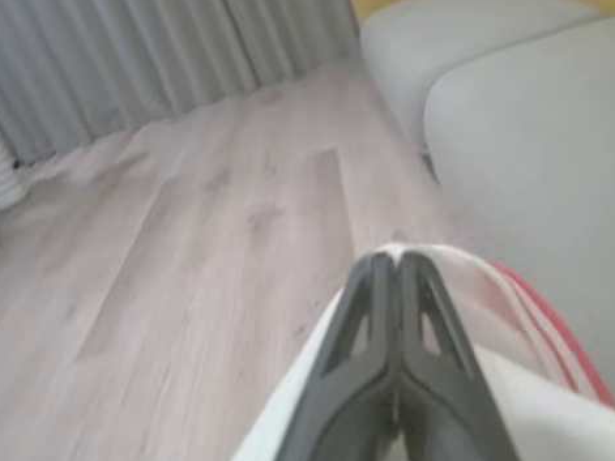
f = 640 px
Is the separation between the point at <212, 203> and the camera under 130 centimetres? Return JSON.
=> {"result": false}
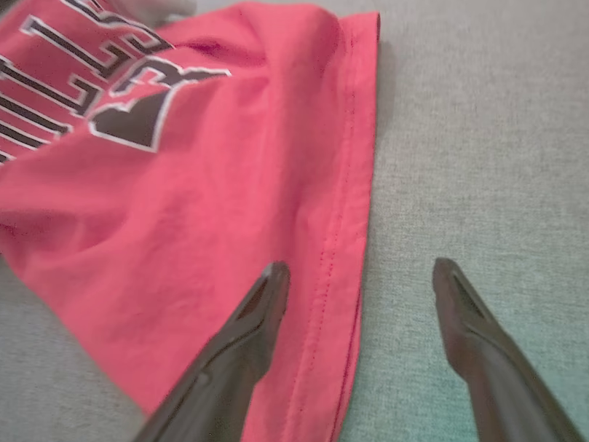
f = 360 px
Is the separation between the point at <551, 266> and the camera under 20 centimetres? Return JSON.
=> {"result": true}
